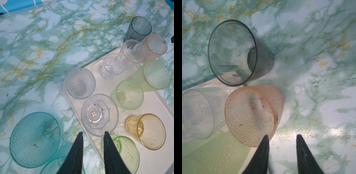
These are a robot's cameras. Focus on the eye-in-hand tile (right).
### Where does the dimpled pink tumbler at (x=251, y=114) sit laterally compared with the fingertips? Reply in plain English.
0.051 meters to the left, roughly.

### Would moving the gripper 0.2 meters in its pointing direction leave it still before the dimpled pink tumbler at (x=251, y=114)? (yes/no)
no

